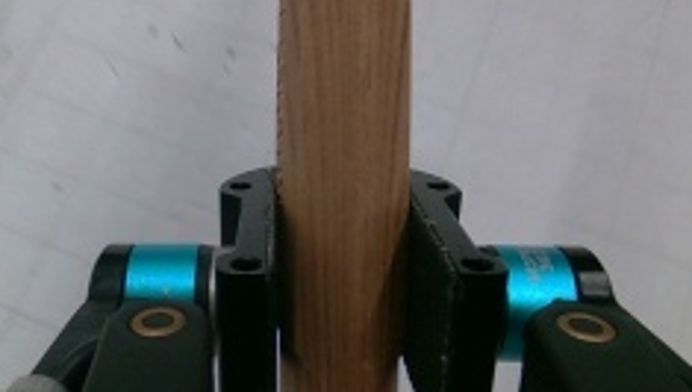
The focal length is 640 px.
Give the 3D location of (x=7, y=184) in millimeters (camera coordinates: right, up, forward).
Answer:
(-95, 3, 168)

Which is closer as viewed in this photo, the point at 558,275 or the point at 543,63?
the point at 558,275

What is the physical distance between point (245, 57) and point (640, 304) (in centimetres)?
12.7

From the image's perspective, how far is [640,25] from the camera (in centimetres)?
20.2

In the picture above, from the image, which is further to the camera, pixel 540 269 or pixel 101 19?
pixel 101 19

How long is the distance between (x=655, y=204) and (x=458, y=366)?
13.2cm

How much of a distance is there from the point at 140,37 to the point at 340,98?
0.413 feet

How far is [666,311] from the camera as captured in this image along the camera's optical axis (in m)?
0.177

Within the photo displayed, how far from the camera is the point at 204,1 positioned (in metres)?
0.191

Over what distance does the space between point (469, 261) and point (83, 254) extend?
123 millimetres

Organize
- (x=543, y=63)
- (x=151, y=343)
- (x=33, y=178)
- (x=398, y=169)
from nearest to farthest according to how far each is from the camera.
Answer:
(x=151, y=343), (x=398, y=169), (x=33, y=178), (x=543, y=63)

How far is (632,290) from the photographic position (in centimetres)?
17.7

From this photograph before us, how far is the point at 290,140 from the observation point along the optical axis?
3.31 inches

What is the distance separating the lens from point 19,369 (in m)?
0.155

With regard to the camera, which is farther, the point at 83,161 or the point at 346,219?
the point at 83,161

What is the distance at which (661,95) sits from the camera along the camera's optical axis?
195 mm

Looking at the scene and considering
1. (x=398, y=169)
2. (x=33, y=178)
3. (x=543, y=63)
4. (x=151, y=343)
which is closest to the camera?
(x=151, y=343)

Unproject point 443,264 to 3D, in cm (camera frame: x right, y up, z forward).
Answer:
(1.1, -0.8, 7.6)

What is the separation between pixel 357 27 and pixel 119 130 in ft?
0.386

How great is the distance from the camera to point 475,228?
178mm

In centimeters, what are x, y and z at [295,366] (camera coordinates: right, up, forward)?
(-0.7, -2.3, 8.6)

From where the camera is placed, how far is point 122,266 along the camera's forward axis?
78 millimetres
